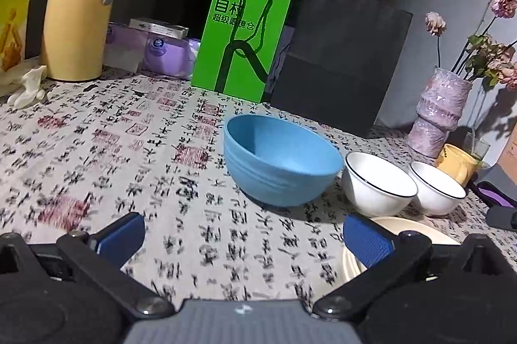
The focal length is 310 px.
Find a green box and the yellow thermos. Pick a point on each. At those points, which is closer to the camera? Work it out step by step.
Green box: pixel (241, 33), depth ≈ 69.6 cm
Yellow thermos: pixel (81, 4), depth ≈ 49.3 cm
Depths: 49.3 < 69.6
Closer to the camera: yellow thermos
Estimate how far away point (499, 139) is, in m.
0.83
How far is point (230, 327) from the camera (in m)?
0.05
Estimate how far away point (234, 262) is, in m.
0.27
